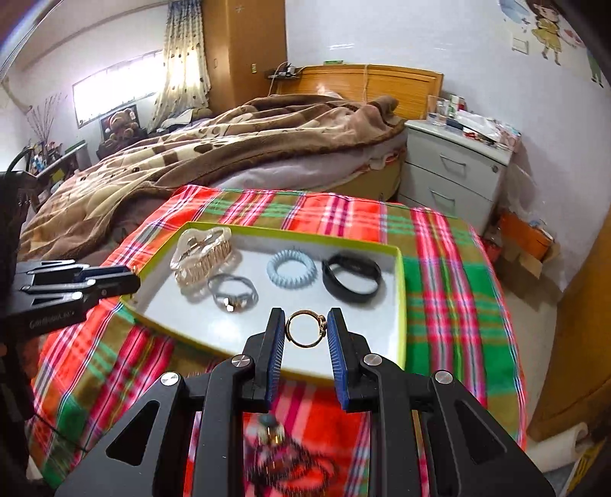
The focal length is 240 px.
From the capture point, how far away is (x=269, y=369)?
0.077 m

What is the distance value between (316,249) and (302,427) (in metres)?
0.188

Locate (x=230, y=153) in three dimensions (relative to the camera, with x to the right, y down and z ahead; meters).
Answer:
(-0.200, -0.283, 0.577)

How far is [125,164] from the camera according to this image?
889mm

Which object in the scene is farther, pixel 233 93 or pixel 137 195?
pixel 233 93

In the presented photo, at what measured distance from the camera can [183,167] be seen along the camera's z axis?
0.534m

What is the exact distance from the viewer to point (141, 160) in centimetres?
86.7

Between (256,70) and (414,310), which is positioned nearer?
(414,310)

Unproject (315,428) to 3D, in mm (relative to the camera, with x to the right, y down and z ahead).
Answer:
(9, 130, 144)

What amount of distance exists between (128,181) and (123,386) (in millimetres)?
785

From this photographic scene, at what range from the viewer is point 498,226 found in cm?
72.5

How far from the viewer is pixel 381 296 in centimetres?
23.4

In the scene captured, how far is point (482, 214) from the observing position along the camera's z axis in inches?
25.00

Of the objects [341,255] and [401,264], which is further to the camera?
[341,255]

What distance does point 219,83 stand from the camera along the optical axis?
165.3 cm

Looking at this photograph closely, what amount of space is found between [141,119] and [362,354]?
268.3 cm

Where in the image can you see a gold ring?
(306, 328)

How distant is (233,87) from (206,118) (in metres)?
0.594
